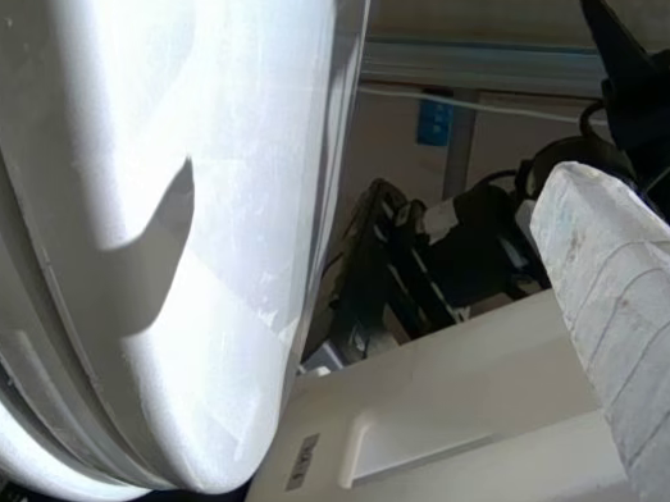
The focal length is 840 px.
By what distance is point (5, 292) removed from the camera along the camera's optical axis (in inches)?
5.36

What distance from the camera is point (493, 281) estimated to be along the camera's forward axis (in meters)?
0.72

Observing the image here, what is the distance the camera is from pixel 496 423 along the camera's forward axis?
0.40m

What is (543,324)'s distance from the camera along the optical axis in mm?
440

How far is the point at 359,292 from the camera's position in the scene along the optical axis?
2.127 feet

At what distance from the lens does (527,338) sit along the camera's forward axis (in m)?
0.44

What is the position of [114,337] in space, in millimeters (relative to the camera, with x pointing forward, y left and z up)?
(151, 41, -16)

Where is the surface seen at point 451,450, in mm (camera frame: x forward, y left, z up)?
(398, -50, -90)

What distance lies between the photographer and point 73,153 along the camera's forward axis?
0.389ft

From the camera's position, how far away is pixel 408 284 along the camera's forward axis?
716 mm

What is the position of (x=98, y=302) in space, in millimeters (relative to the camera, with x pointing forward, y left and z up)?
(143, 42, -9)

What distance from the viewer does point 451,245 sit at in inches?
28.71
